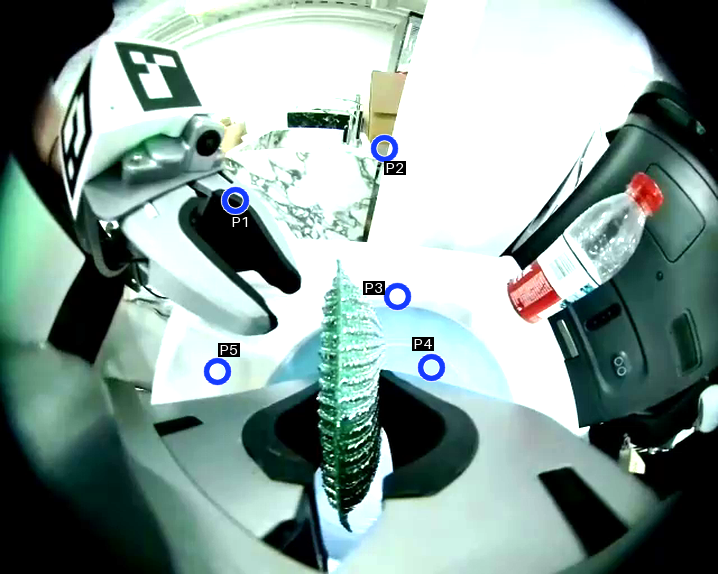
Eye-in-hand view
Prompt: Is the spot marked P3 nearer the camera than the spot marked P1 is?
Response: no

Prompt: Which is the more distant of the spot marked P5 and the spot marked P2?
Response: the spot marked P2

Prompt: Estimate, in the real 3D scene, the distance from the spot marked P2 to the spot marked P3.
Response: 98.8 centimetres

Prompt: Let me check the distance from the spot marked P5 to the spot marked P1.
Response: 16.1 centimetres

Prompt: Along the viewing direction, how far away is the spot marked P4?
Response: 16.3 centimetres

